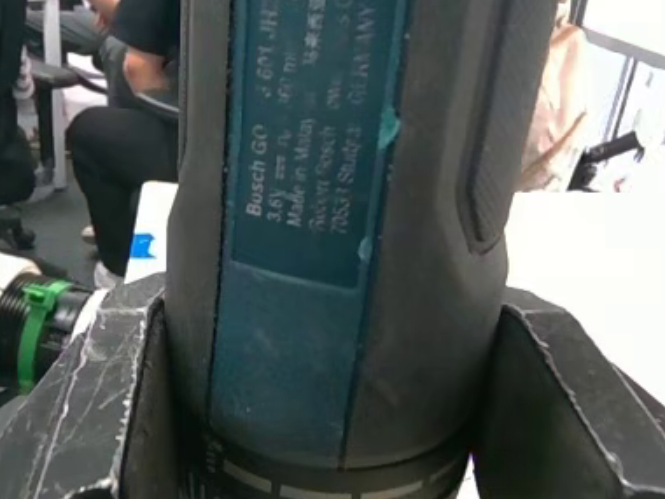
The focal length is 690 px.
- The surface at (x=272, y=498) from the surface at (x=462, y=303), distance? [mm] Format: JSON
- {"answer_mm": 30}
- What's the depth to the surface at (x=462, y=303)? [mm] Format: JSON
- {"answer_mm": 69}
- Distance between the surface at (x=114, y=310) and the surface at (x=426, y=342) please
[mm] Format: JSON
- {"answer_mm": 33}
- Which is farther from the spot the photo was taken from, the surface at (x=641, y=338) or the surface at (x=280, y=135)? Format: JSON
- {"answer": "surface at (x=641, y=338)"}
- Tell me how far it is between the surface at (x=196, y=291) and the surface at (x=641, y=338). [mm] Format: JSON
- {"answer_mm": 476}
- What's the distance from my viewpoint to the surface at (x=272, y=498)? [mm] Format: JSON
- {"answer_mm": 76}
- camera to the surface at (x=114, y=310) distance pls
[mm] Format: JSON
- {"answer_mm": 73}
- Need depth of the surface at (x=426, y=342) from the camera. [mm] Format: JSON
- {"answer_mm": 68}
